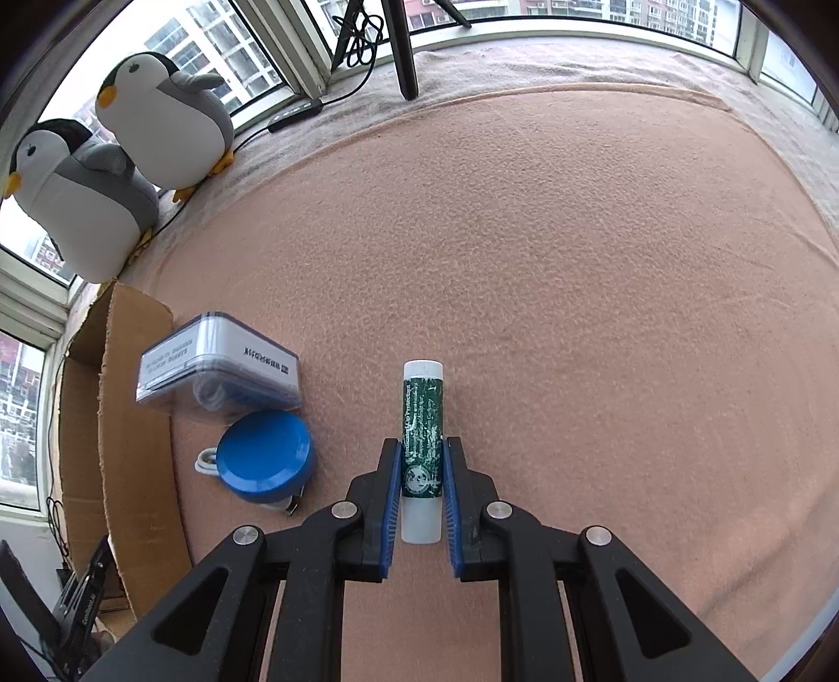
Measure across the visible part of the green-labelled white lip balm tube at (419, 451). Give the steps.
True size ≈ 1.4 cm
Edge pixels: (402, 451), (441, 452)
Apparent size = √((441 − 402)² + (452 − 451)²) = 39 px
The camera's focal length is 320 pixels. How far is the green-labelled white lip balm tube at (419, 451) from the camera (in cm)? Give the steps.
Distance from the camera = focal length × true size / apparent size = 320 × 1.4 / 39 = 11.5 cm
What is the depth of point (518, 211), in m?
0.163
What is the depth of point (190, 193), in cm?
28.6
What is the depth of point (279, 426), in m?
0.145
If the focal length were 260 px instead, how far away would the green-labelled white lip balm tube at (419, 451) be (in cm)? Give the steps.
Distance from the camera = focal length × true size / apparent size = 260 × 1.4 / 39 = 9.3 cm
